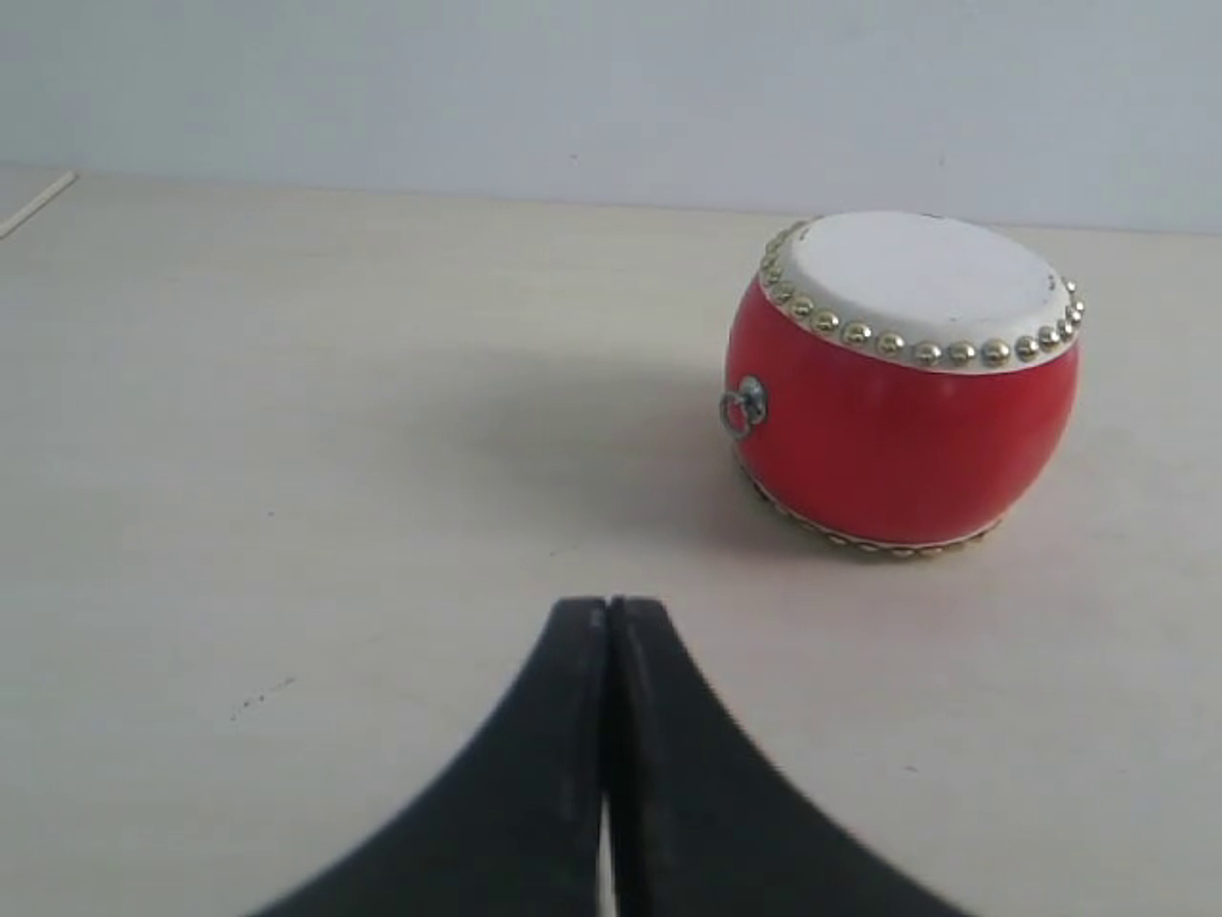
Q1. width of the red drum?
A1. 0.133 m

